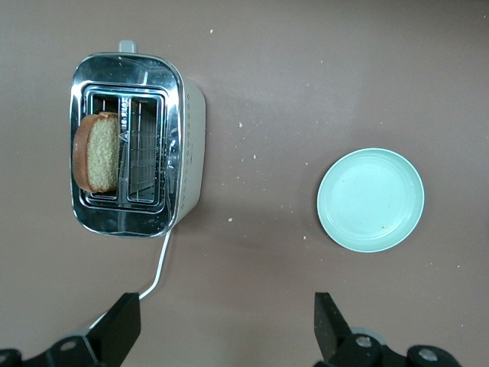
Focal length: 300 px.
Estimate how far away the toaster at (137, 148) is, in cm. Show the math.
Physical span ≈ 24.0 cm
Edge pixels: (137, 53), (137, 236)
Apparent span = 236 - 53 = 183 px
Distance = focal length × physical span / apparent span = 300 × 24.0 / 183 = 39.3 cm
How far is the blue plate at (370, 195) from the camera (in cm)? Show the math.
Physical span ≈ 19.8 cm
Edge pixels: (317, 200), (423, 200)
Apparent span = 423 - 317 = 106 px
Distance = focal length × physical span / apparent span = 300 × 19.8 / 106 = 56.0 cm
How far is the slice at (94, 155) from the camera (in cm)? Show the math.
Physical span ≈ 9.7 cm
Edge pixels: (93, 192), (97, 115)
Apparent span = √((97 - 93)² + (192 - 115)²) = 77 px
Distance = focal length × physical span / apparent span = 300 × 9.7 / 77 = 37.8 cm
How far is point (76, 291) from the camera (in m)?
0.620
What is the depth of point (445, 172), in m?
0.557
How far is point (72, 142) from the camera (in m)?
0.389
